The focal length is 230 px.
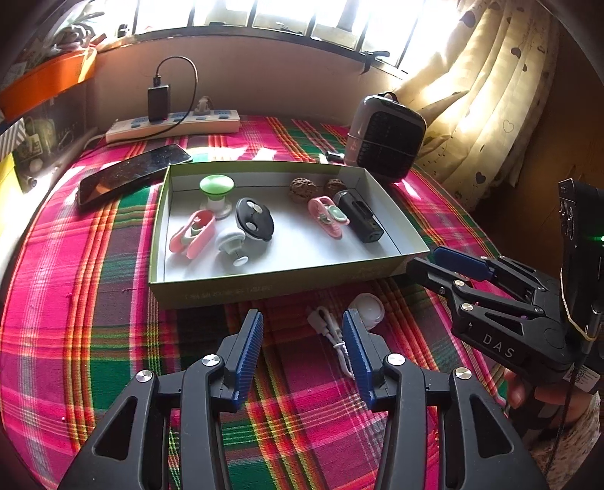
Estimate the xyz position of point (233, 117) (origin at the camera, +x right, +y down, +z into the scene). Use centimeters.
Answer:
(-12.4, -25.1, 35.3)

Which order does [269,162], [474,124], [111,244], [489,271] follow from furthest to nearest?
[474,124] → [269,162] → [111,244] → [489,271]

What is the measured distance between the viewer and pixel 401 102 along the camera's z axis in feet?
1.559

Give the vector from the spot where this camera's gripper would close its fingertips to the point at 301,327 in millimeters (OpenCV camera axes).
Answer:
(0, 18, 36)

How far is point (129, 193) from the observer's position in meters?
0.209

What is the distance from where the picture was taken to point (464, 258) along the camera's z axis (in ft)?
0.536

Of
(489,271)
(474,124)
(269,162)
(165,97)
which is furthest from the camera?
(474,124)

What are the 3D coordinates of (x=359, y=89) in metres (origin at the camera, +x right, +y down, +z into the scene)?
(0.154, -0.444, 0.489)

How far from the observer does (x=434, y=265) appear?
0.489 feet

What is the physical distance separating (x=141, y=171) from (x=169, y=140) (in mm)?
132

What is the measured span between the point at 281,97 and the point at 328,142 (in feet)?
0.633

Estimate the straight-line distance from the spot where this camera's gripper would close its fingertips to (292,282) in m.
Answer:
0.039

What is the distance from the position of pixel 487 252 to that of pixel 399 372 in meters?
0.400

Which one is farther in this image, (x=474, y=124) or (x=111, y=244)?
(x=474, y=124)

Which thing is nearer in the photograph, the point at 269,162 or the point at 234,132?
the point at 269,162

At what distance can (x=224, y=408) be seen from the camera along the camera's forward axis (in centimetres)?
6.4

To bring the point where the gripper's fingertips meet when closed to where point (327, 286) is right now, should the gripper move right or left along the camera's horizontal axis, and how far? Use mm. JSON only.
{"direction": "right", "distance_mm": 21}

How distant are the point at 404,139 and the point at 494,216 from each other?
0.878 metres

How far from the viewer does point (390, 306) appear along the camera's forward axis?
198 mm

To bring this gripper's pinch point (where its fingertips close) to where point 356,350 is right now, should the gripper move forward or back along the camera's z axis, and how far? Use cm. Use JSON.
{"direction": "back", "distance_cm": 4.2}

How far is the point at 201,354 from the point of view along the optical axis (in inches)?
5.32

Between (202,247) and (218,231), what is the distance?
0.026 meters

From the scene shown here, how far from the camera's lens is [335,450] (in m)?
0.111

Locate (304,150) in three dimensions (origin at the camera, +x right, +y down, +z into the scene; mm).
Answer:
(4, -183, 372)

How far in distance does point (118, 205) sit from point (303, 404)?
0.861ft

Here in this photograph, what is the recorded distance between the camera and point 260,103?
46.9 centimetres

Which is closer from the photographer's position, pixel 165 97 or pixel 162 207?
pixel 162 207
